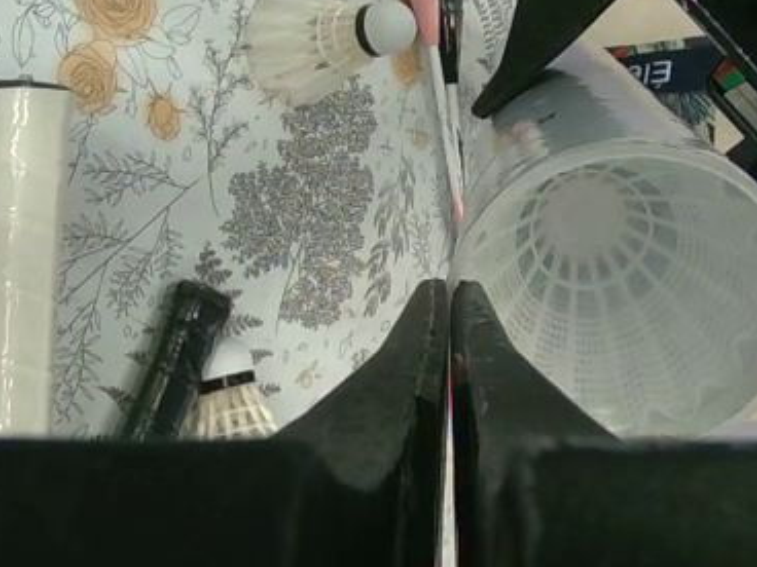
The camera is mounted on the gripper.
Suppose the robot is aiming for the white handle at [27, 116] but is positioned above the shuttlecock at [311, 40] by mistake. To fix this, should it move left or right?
left
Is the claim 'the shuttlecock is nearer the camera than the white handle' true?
no
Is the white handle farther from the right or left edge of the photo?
right
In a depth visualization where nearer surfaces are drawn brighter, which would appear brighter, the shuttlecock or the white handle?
the white handle
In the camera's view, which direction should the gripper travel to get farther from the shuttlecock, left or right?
right
